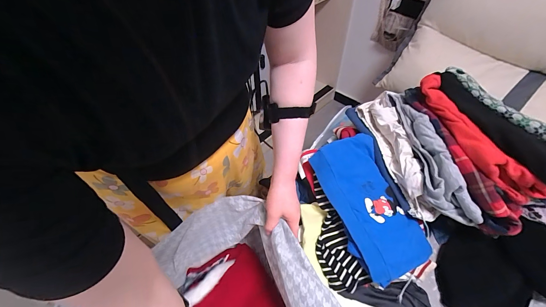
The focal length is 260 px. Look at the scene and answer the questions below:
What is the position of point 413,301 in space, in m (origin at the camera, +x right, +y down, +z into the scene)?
(0.365, 0.384, 0.679)

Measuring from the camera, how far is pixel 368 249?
0.623 m

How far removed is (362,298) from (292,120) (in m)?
0.508

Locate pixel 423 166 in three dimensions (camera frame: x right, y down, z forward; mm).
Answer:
(380, 33, 661)

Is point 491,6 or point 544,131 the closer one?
point 544,131

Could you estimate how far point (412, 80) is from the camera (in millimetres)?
1196

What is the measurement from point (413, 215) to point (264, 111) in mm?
477

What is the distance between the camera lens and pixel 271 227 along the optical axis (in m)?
0.495

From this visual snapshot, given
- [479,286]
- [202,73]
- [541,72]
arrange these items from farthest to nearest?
[541,72] > [479,286] > [202,73]

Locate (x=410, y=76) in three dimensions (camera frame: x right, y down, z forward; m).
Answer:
(0.630, -0.352, 1.199)

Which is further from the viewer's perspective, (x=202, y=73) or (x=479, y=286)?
(x=479, y=286)

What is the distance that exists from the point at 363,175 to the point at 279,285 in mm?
357

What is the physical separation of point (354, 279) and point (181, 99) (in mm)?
596

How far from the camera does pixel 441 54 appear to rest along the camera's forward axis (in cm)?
113.4

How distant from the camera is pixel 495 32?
1031 mm

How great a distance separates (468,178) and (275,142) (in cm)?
49.4

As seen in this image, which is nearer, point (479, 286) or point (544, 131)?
point (544, 131)

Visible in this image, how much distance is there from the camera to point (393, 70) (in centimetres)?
126.4

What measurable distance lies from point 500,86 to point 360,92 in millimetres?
774

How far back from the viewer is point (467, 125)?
2.126 ft

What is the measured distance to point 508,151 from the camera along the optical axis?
59.1 cm

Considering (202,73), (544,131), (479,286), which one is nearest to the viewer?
(202,73)

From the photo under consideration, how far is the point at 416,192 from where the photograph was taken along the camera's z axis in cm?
65.3
